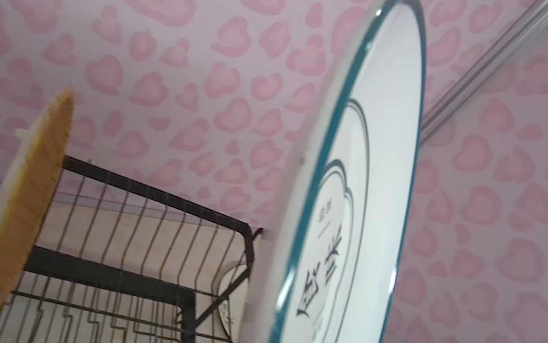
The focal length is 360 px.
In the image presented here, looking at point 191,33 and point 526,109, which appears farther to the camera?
point 526,109

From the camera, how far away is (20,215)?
0.710ft

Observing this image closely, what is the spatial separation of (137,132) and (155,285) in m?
0.25

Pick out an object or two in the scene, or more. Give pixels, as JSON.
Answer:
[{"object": "orange woven-look plate", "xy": [24, 205]}]

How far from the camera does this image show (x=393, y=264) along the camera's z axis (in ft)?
0.72

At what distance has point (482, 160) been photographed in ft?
2.48

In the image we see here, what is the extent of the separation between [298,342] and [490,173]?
71.6cm

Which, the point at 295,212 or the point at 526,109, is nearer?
the point at 295,212

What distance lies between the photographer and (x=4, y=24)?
0.44 metres

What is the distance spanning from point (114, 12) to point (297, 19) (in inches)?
10.77

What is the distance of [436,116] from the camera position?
2.652 feet

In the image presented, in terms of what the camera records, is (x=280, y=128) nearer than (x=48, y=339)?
No

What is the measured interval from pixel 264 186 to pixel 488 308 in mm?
466

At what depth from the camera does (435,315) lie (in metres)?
0.76

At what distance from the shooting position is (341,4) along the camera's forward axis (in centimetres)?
59.5

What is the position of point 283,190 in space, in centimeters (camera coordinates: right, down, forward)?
(0.1, 0.3, 6.9)

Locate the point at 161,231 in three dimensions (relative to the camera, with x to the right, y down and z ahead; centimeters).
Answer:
(-22.6, 11.2, 69.7)

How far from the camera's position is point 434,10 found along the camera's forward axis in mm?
660
